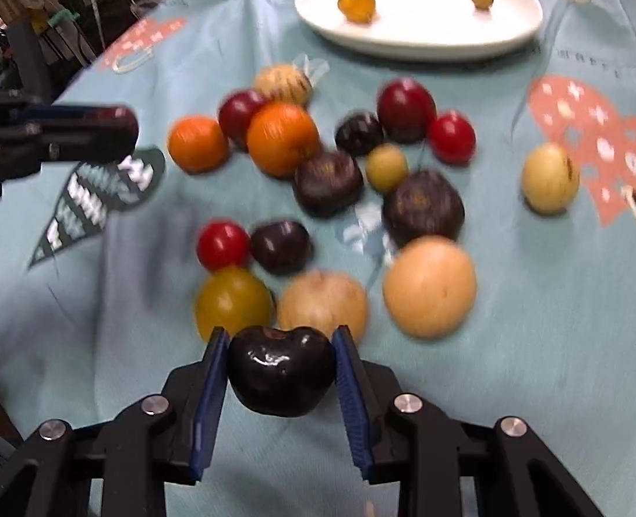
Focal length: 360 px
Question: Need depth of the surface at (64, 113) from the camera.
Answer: 13.1 centimeters.

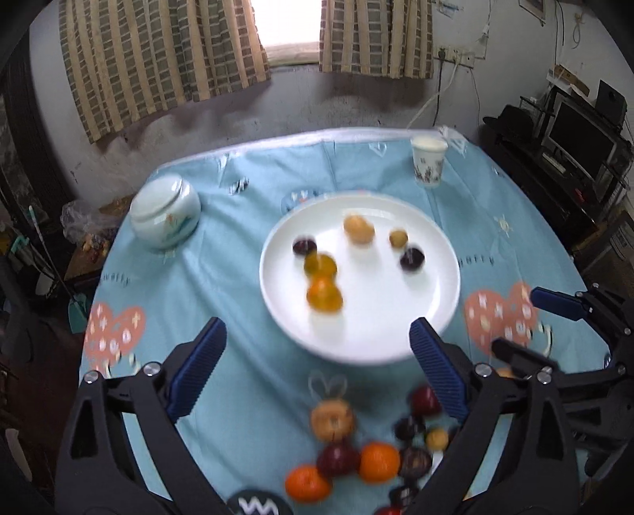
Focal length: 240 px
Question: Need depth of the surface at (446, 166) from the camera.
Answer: 45.9 centimeters.

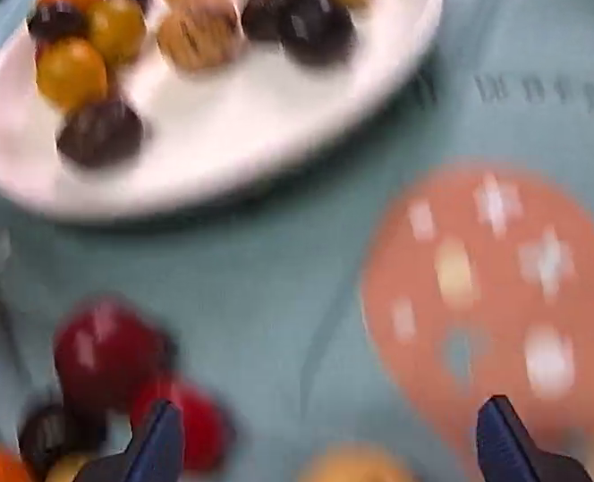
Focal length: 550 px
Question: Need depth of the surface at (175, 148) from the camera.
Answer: 24.6 centimeters.

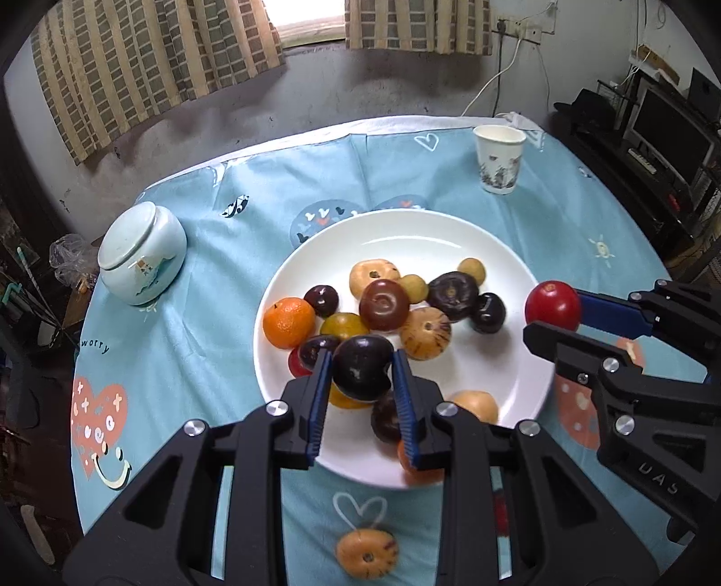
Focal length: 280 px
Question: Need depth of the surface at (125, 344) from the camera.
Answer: 24.7 centimeters.

